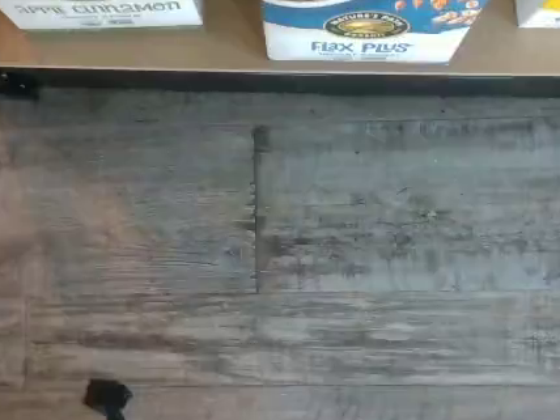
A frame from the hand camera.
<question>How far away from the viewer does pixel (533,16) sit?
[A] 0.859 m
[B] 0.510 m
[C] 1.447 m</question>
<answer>B</answer>
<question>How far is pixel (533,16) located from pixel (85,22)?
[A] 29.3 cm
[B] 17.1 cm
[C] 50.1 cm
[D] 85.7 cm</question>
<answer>A</answer>
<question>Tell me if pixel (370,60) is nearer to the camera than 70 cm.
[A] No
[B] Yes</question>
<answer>B</answer>
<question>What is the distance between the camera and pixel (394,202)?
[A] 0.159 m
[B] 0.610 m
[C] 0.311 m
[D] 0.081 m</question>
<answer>B</answer>
